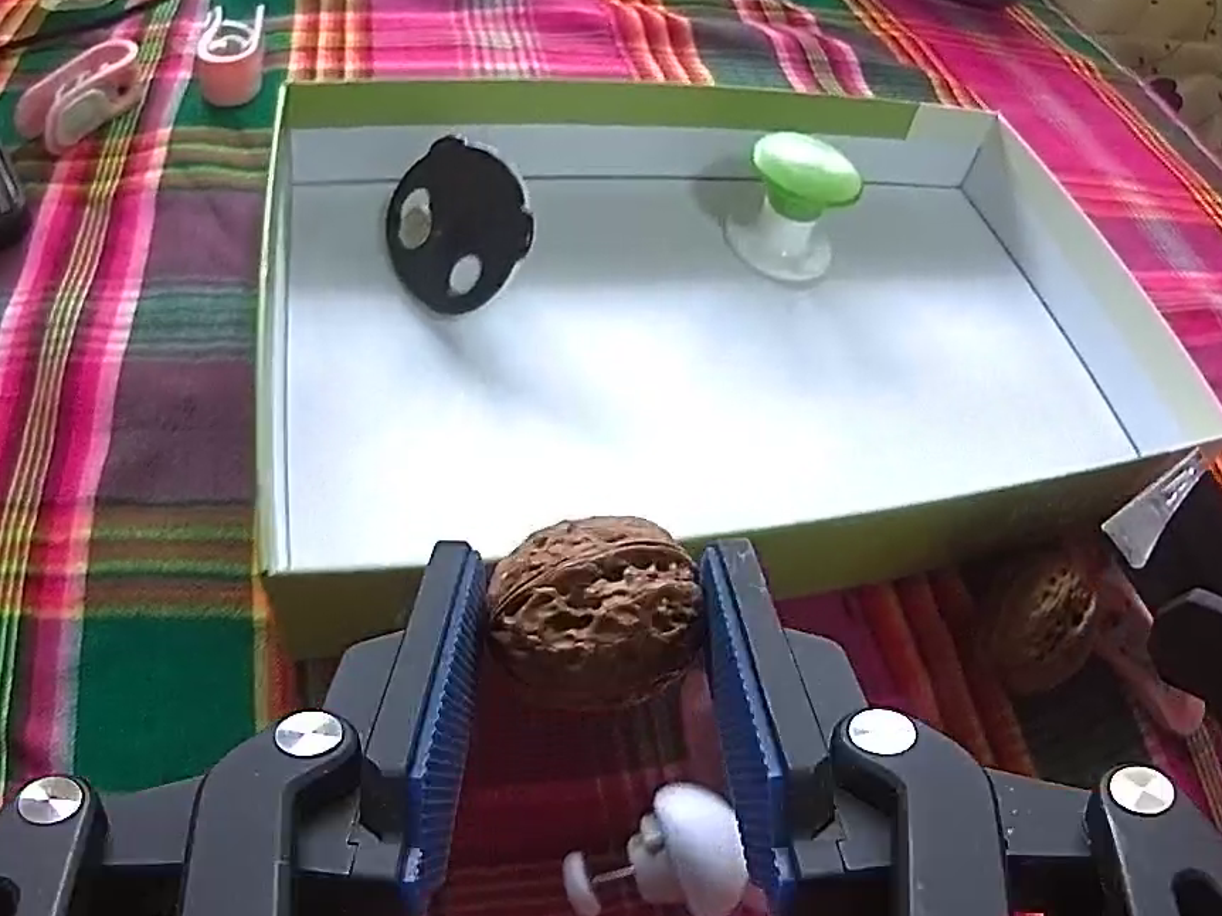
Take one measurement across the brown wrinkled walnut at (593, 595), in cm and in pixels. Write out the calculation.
True span ~ 2.6 cm
Endpoints: (593, 516), (593, 711)
Apparent span = 711 - 516 = 195 px
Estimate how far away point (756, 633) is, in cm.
9.5
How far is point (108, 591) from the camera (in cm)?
15.2
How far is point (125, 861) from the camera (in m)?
0.062
